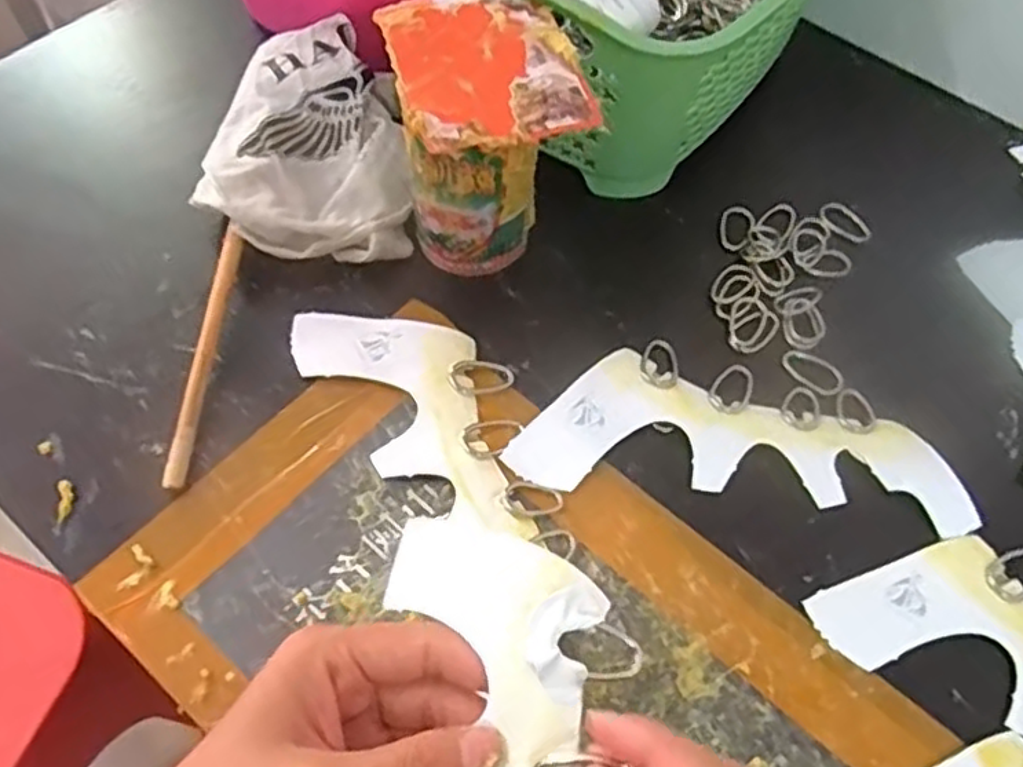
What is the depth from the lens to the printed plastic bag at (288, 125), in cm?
47.4
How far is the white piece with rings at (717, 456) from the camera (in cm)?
41.3
